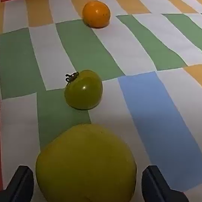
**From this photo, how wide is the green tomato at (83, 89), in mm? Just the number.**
28

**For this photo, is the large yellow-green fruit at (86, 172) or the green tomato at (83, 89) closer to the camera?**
large yellow-green fruit

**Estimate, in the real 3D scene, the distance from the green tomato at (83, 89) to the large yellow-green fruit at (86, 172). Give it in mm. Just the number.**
78

